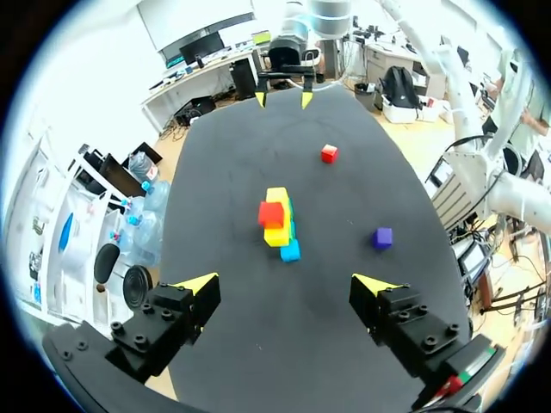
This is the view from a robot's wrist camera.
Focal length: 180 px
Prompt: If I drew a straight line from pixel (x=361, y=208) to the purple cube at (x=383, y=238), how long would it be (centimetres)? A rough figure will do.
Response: 9

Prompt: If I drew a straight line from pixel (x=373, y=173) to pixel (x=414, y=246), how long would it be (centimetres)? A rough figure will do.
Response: 20

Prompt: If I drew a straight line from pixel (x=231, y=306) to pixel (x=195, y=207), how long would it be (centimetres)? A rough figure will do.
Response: 27

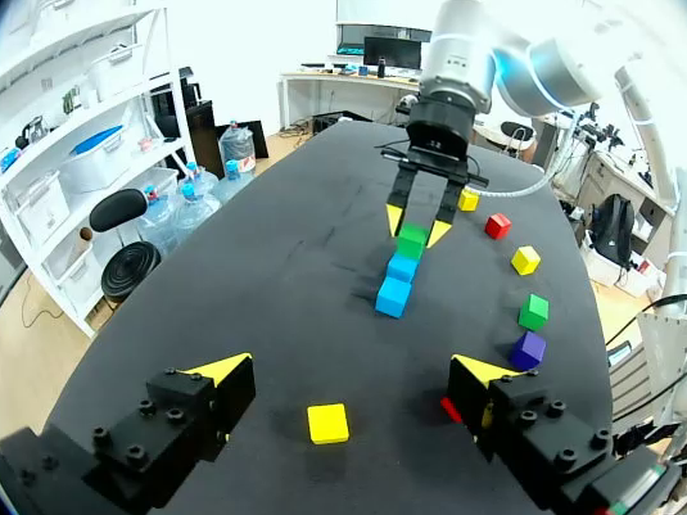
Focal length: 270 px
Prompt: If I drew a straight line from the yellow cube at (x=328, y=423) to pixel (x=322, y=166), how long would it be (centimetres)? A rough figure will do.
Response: 50

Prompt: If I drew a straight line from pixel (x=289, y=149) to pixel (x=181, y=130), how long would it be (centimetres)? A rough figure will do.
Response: 128

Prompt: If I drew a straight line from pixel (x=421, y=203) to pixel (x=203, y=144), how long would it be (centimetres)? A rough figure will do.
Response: 170

